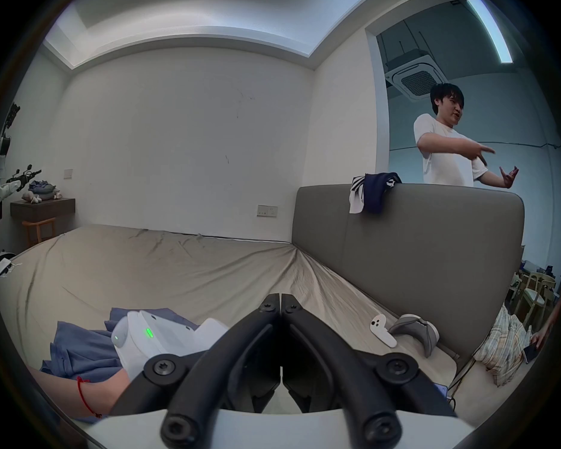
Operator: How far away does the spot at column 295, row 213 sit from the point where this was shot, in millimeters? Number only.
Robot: 1482
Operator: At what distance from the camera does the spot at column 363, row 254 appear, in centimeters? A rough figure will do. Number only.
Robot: 69
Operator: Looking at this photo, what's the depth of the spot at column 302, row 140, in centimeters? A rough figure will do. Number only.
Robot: 145
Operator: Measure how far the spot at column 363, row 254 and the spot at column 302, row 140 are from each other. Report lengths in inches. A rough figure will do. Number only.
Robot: 47
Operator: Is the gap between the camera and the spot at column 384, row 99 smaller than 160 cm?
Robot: yes
